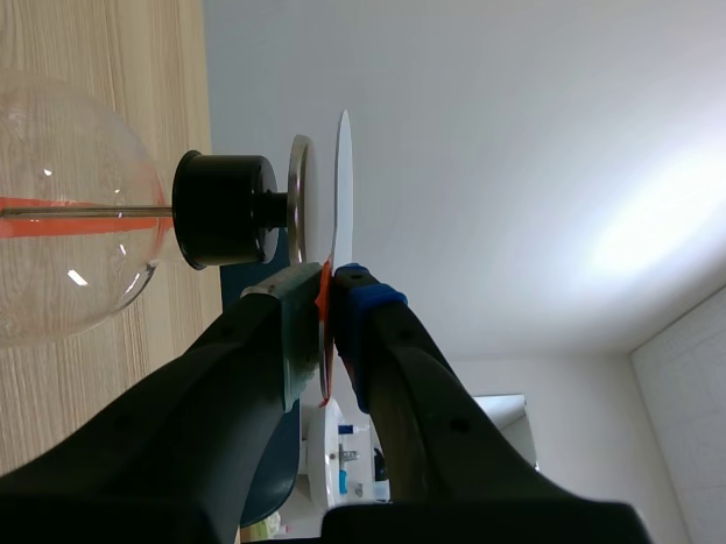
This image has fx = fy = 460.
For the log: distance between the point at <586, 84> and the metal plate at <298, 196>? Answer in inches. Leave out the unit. 52.8
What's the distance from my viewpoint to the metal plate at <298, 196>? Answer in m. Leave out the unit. 0.139
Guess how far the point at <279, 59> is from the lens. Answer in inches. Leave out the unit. 44.8
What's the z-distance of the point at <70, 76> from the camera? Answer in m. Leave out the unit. 0.273
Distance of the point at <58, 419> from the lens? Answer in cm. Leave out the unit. 25.3
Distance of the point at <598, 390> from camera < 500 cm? Yes.
